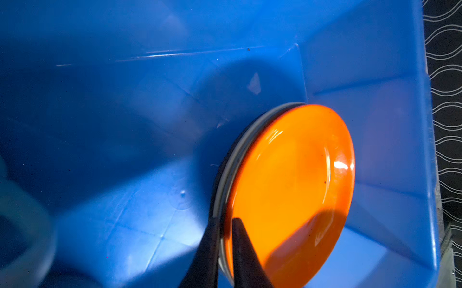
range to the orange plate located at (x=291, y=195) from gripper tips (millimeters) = 82
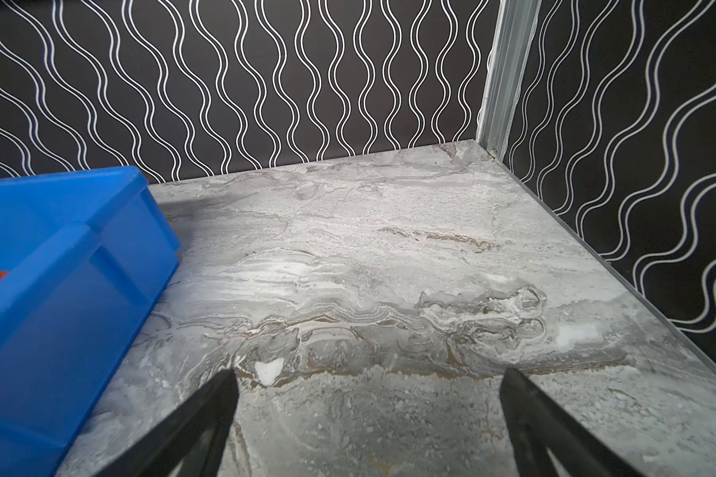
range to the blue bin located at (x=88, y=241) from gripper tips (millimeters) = 196
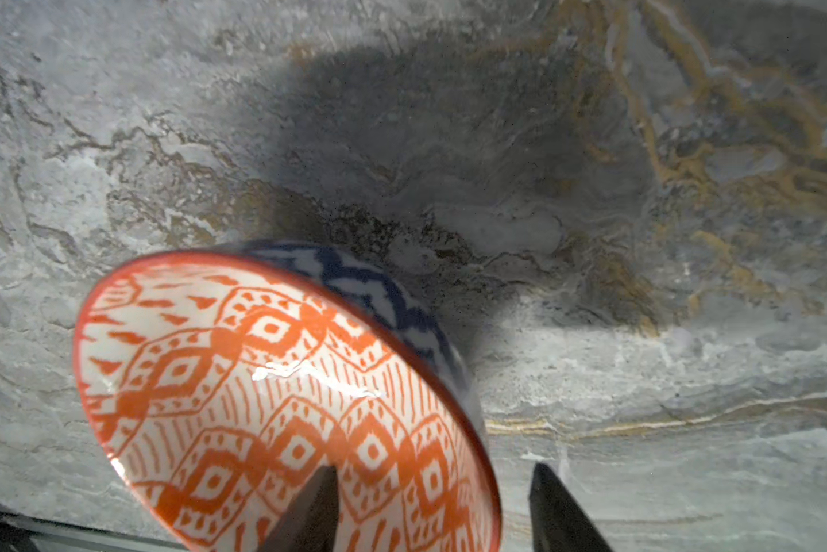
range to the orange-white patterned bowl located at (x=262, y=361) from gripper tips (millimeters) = 78
